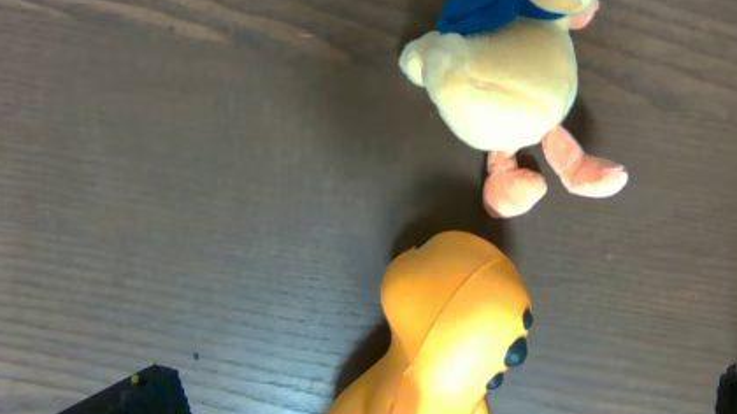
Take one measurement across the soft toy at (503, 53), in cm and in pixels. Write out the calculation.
True size ≈ 8.0 cm
Endpoints: (404, 70), (571, 42)
Size in the image = sqrt((571 - 404)^2 + (70 - 42)^2) = 169 px
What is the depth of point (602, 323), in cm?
30.1
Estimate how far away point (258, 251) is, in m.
0.282
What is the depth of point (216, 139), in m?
0.281
